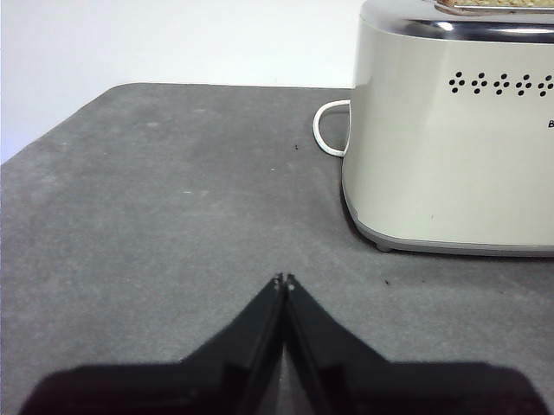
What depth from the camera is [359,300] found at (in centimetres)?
28.0

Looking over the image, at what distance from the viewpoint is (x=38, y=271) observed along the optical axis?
0.301 m

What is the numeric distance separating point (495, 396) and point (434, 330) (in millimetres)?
227

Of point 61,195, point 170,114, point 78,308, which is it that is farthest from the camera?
point 170,114

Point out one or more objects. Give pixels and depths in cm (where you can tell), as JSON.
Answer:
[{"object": "white cable", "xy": [317, 130]}, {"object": "toaster", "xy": [450, 173], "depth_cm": 27.2}]

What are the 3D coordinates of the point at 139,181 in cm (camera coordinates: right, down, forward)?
(-15.1, -2.8, 41.5)

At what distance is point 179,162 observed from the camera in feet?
1.483

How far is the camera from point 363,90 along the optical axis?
11.55 inches

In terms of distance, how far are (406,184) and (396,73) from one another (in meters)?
0.077

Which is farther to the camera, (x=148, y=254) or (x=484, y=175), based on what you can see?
(x=148, y=254)

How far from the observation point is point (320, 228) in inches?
13.78

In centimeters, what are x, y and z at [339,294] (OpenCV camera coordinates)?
(4.1, 6.3, 28.5)

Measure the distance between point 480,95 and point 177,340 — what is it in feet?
0.796

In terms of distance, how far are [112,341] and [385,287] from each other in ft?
0.622

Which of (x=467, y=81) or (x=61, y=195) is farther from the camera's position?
(x=61, y=195)

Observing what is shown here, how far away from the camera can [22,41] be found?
0.658 meters

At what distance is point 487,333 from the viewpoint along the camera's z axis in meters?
0.259

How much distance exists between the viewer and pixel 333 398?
0.206ft
